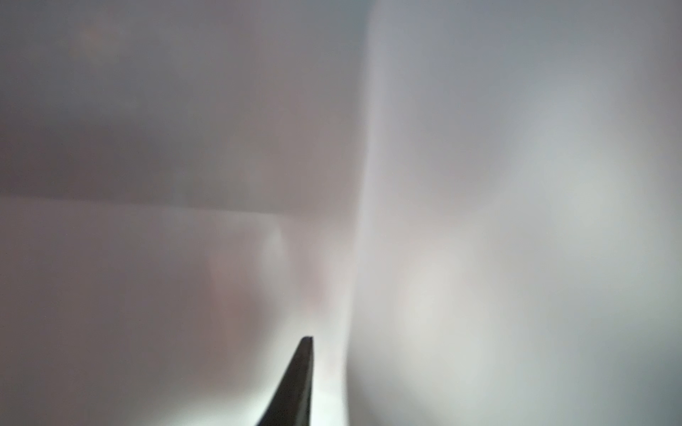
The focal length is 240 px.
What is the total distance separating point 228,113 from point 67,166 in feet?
0.175

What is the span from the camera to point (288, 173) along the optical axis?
11.4 cm

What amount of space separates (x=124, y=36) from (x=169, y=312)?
0.093m

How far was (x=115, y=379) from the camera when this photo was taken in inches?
3.22

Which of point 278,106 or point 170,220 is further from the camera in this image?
point 278,106

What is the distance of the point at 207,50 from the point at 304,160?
0.184ft

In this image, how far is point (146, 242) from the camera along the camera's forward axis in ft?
0.281

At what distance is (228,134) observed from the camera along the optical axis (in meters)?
0.100

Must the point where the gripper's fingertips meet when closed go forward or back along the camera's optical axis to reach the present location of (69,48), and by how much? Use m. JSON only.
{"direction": "back", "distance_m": 0.019}

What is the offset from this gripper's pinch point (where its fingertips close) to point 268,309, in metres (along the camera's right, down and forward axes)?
(-0.031, -0.009, 0.012)

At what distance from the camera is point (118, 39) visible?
0.082 meters

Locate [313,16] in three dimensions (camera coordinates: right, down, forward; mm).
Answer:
(-13, -91, 120)

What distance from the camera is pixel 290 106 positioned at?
0.114 m

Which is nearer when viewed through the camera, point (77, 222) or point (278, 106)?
point (77, 222)

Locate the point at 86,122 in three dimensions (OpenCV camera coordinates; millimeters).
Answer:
(-83, -27, 78)

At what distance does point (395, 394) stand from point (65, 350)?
159mm

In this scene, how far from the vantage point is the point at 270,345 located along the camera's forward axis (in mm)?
107

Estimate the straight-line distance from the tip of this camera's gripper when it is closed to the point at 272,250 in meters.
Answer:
0.047

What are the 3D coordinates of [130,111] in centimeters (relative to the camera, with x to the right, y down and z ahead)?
(-7.3, -3.3, 8.4)

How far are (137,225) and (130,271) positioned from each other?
0.050 feet

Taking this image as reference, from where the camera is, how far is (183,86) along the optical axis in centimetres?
9.2

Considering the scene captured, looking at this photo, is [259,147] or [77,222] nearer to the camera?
[77,222]

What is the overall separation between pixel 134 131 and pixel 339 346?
128 millimetres

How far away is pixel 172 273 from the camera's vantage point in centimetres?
9.0

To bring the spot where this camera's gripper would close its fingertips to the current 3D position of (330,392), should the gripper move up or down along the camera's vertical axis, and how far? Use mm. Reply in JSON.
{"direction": "down", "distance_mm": 39}
